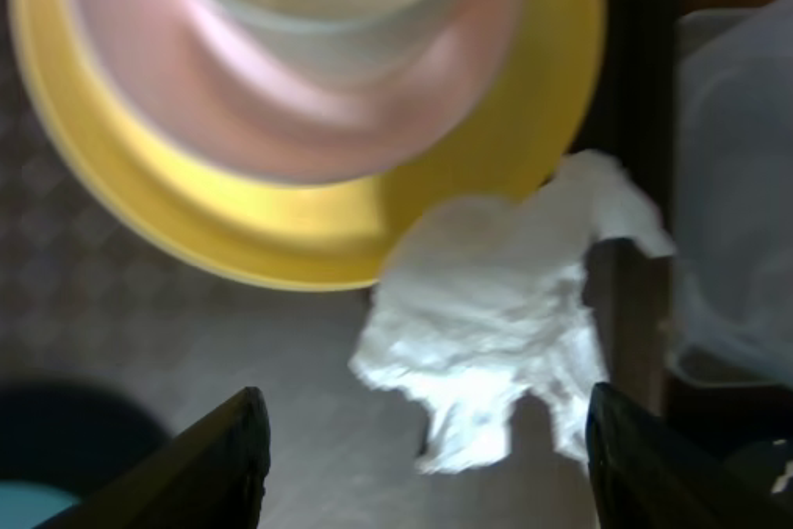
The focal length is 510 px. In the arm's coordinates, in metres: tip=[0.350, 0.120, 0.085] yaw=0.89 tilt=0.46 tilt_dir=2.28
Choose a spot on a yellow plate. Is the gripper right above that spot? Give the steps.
Yellow plate: pixel (277, 237)
Spot straight below the gripper: (399, 360)
Gap right in the picture ≈ -0.042 m
Gap up in the picture ≈ 0.039 m
Picture right, in the arm's axes = (cos(yaw), sin(yaw)) = (cos(0.89), sin(0.89)) = (0.629, 0.777)
Picture up, in the arm's axes = (-sin(yaw), cos(yaw)) = (-0.777, 0.629)
Move = gap right × picture right + gap up × picture up = -0.042 × (0.629, 0.777) + 0.039 × (-0.777, 0.629) = (-0.057, -0.008) m
New position = tip + move = (0.350, 0.120) + (-0.057, -0.008) = (0.293, 0.112) m
Length of the move = √((-0.057)² + (-0.008)²) = 0.058 m
Lined up (within 0.02 m)? 0.058 ≥ 0.02, so no
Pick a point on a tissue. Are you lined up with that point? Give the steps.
Tissue: pixel (479, 332)
Spot straight below the gripper: (399, 360)
Gap right in the picture ≈ 0.025 m
Gap up in the picture ≈ 0.009 m
Picture right, in the arm's axes = (cos(yaw), sin(yaw)) = (cos(0.89), sin(0.89)) = (0.629, 0.777)
Picture up, in the arm's axes = (-sin(yaw), cos(yaw)) = (-0.777, 0.629)
Move = gap right × picture right + gap up × picture up = 0.025 × (0.629, 0.777) + 0.009 × (-0.777, 0.629) = (0.009, 0.025) m
New position = tip + move = (0.350, 0.120) + (0.009, 0.025) = (0.359, 0.145) m
Length of the move = √(0.009² + 0.025²) = 0.027 m
Lined up (within 0.02 m)? 0.027 ≥ 0.02, so no
